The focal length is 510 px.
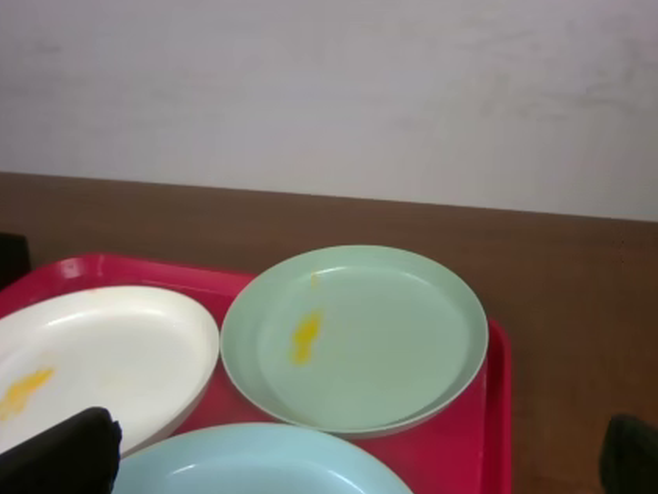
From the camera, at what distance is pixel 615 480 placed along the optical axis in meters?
0.087

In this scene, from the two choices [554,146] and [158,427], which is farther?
[554,146]

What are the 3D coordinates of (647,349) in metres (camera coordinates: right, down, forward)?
(0.244, 0.078, 0.372)

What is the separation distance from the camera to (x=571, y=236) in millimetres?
540

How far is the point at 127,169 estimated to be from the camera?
713 mm

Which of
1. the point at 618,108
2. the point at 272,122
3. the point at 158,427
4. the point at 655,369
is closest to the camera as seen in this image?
the point at 158,427

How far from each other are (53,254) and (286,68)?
322 millimetres

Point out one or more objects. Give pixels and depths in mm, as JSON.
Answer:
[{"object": "white plate", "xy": [64, 368], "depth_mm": 367}]

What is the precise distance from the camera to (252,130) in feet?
2.101

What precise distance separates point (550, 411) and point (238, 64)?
0.498 m

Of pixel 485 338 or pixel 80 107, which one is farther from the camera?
pixel 80 107

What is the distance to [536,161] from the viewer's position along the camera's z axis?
22.43 inches

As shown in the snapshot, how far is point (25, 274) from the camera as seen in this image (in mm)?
455

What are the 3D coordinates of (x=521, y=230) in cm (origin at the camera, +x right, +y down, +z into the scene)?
(21.5, -1.8, 55.4)

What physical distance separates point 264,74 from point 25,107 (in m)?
0.350

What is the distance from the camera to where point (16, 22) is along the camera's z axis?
0.652 m

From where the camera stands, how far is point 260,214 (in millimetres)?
608

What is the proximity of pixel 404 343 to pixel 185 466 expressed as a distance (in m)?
0.171
